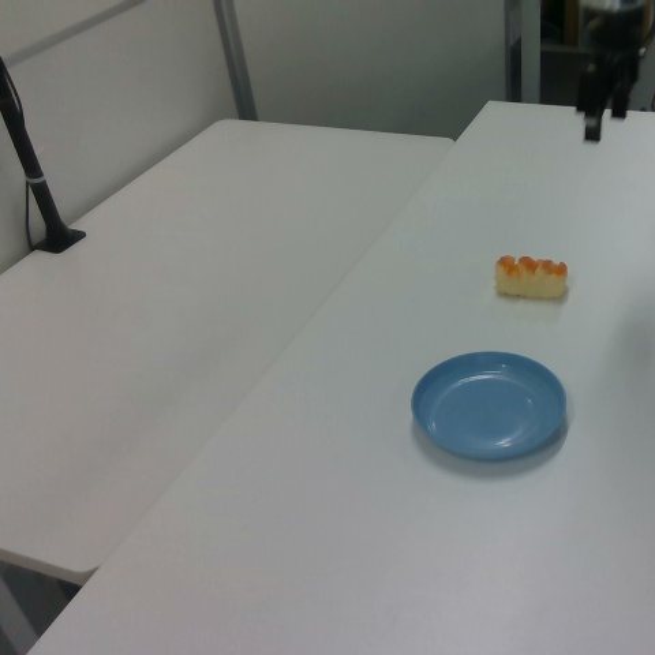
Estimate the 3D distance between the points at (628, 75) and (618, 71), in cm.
4.6
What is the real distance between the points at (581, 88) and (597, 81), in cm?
2.2
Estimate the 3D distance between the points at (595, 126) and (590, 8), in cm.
14.2
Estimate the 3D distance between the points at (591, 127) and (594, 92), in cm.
5.5
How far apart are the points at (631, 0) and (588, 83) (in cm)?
10.5
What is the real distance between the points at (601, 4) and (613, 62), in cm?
7.3
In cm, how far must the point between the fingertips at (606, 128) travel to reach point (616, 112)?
4.4
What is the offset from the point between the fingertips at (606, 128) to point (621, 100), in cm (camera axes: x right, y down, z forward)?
2.3, -4.2, 1.4
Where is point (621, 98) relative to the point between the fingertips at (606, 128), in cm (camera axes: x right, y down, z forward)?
2.3, -4.4, 1.3
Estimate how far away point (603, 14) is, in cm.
102.3
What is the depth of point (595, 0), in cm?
99.7
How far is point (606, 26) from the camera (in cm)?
101.3
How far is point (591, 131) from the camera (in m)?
1.073
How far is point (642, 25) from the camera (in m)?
1.024
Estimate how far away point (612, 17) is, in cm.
100.4
